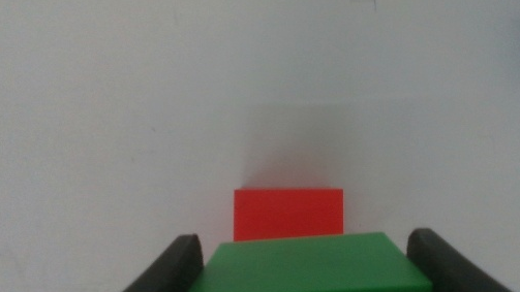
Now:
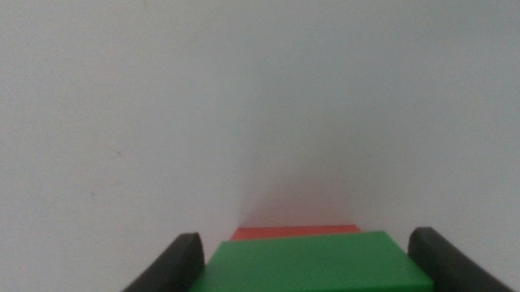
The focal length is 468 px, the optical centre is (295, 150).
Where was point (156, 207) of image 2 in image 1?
[182, 174]
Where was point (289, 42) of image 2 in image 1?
[284, 55]
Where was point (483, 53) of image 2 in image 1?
[427, 67]
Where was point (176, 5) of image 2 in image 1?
[201, 26]
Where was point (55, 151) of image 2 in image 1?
[109, 130]
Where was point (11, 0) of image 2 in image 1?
[80, 19]
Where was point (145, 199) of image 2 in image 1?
[174, 168]
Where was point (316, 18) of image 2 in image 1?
[304, 38]
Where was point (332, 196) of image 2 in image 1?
[313, 170]
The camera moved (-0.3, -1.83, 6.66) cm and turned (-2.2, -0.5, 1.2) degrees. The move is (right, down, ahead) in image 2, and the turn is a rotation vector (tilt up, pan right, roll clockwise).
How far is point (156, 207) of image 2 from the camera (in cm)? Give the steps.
In image 1: (182, 174)
Lens distortion: small
Without the rotation = (182, 174) rotated by (2.2, 0.5, -1.2) degrees = (187, 158)
Shift in y = 158 − 207 = -49 px
Pixels from centre = 158 − 150 = 8 px
Depth = (focal length × move down − pixels from centre × move ahead) / shift = (468 × (-1.83) − 8 × 6.66) / (-49) = (-856.44 − 53.28) / (-49) = -909.72 / (-49) = 18.6 cm
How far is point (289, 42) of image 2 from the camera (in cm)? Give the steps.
In image 1: (284, 55)
Lens distortion: small
Without the rotation = (284, 55) rotated by (2.2, 0.5, -1.2) degrees = (286, 36)
Shift in y = 36 − 42 = -6 px, too small to triangulate
Depth by eye ≈ 19.5 cm
